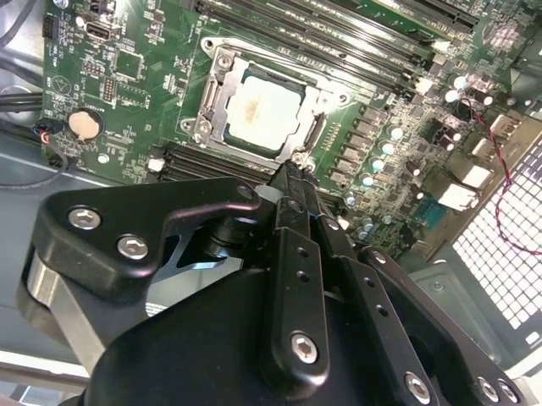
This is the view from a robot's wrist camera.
> The cpu cover at (216,89) — depth (cm)? Digits only.
21.8
> Pixel (332,137) — depth (cm)? Digits only.
24.2
> Pixel (436,56) — depth (cm)? Digits only.
20.3
> Pixel (472,266) — depth (cm)? Digits only.
22.9
> Pixel (302,255) — depth (cm)? Digits only.
9.3
> Pixel (366,174) — depth (cm)? Digits only.
25.5
